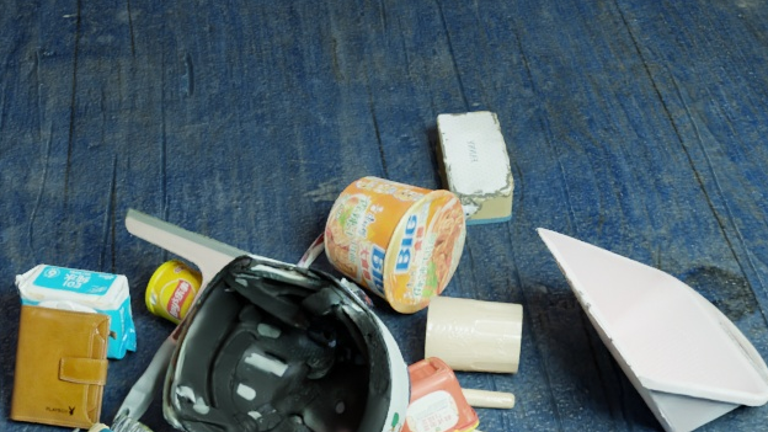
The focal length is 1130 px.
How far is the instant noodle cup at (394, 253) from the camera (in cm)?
133.7
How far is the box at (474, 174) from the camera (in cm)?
147.5
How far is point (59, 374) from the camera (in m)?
1.24
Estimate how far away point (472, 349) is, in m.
1.22
